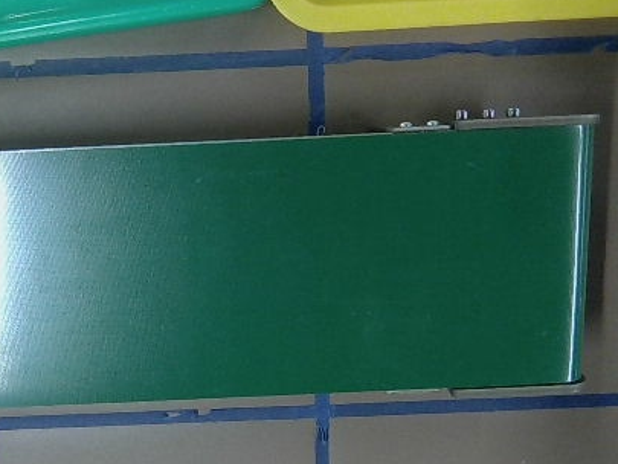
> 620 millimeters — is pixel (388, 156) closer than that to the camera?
Yes
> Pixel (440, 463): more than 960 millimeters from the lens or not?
No
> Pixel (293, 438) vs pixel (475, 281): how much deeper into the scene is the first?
The gap is 89 millimeters.
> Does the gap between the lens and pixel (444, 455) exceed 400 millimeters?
Yes
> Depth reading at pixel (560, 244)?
That's 409 millimeters.
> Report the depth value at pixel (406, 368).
The depth is 417 millimeters.
